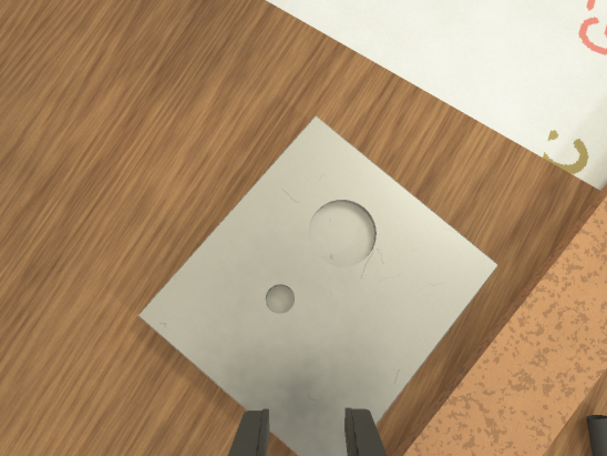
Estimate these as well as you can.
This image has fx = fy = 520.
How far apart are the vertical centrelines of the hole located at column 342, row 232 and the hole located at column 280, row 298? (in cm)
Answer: 2.9 cm
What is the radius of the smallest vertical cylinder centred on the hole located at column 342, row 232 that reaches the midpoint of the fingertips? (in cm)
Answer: 5.1 cm
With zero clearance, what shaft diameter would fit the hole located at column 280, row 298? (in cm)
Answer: 0.9 cm
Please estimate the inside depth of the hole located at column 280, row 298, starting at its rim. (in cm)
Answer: 0.7 cm
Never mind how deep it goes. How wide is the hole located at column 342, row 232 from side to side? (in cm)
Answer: 2.2 cm
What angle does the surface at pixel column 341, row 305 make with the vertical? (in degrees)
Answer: 90°
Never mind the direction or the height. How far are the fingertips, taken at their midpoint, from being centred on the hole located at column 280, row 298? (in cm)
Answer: 2.9 cm
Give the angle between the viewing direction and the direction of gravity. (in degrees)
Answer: 10°
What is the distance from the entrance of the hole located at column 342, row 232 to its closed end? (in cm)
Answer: 0.4 cm
